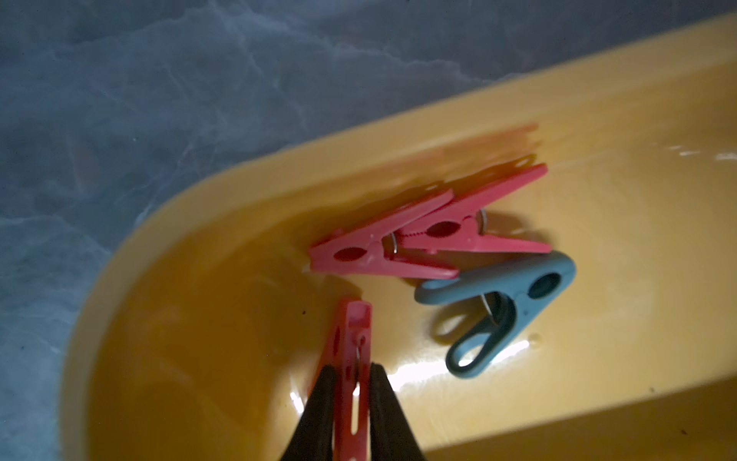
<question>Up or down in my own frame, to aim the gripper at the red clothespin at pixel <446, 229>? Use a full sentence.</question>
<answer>In the tool frame, pointing straight at the red clothespin at pixel <446, 229> requires the gripper to move up.</answer>
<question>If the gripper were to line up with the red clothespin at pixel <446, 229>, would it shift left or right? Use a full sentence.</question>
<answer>To line up with the red clothespin at pixel <446, 229>, the gripper must shift right.</answer>
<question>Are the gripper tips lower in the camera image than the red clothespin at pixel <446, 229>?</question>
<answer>Yes.</answer>
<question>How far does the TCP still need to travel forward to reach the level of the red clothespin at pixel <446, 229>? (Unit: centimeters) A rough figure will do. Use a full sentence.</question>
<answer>The axial distance from the jaws to the red clothespin at pixel <446, 229> is 3 cm.</answer>
